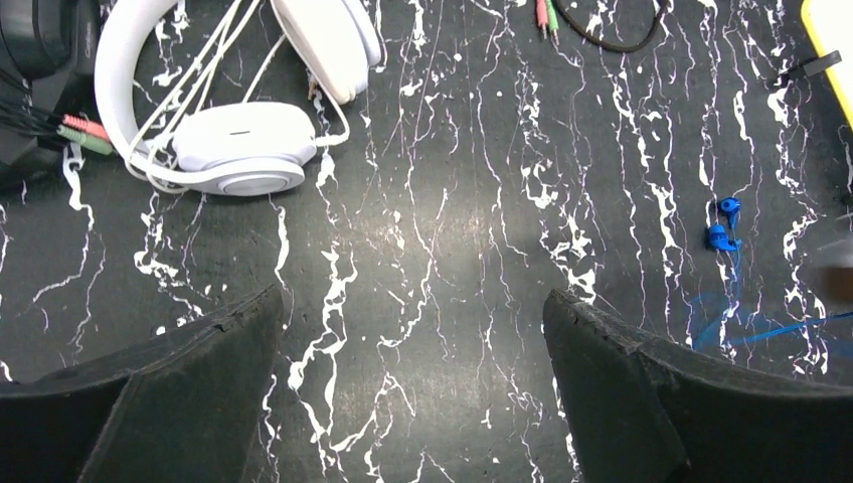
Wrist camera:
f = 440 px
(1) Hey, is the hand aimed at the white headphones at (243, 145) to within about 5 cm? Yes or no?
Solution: No.
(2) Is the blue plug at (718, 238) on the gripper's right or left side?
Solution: Right.
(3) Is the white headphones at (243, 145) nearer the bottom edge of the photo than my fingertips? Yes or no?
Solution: No.
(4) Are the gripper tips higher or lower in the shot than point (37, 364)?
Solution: Higher.
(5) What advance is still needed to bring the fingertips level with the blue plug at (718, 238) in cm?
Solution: 19.1 cm.
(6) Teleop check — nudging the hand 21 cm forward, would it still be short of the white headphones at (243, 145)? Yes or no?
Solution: No.
